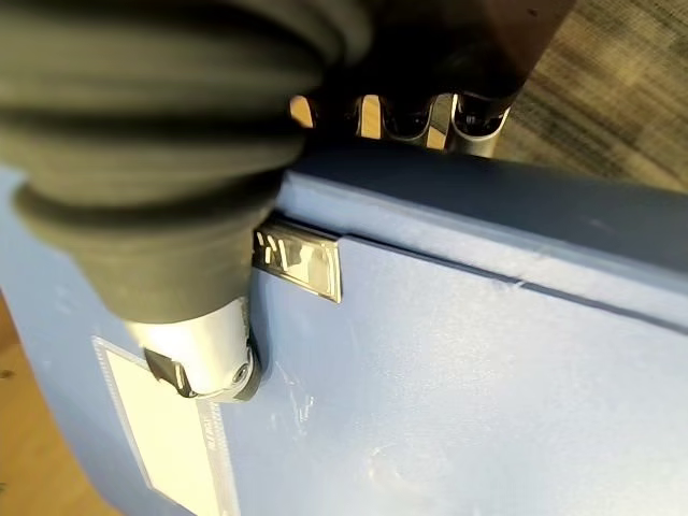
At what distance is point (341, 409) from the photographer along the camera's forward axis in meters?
0.097

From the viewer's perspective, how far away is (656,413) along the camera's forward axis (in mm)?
65

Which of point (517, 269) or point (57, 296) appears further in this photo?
point (57, 296)

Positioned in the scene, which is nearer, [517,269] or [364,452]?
[517,269]

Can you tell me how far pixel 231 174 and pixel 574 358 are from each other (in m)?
0.075

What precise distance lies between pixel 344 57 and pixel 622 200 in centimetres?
6.6

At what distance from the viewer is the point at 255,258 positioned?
3.31 inches

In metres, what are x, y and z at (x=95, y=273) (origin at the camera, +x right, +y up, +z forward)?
(-0.047, 0.000, 0.069)

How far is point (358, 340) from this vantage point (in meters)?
0.084

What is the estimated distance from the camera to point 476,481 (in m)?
0.090

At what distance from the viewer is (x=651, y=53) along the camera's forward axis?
19.03 inches

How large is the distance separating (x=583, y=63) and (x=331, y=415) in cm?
68.6

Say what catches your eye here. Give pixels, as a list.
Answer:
- small metal plate [297, 261]

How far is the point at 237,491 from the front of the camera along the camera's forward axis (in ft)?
0.435

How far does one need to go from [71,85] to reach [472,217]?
6.9 centimetres

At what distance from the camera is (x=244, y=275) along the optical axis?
81mm

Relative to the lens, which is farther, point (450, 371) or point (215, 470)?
point (215, 470)

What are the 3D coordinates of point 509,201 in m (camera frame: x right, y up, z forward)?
(0.036, 0.014, 0.068)
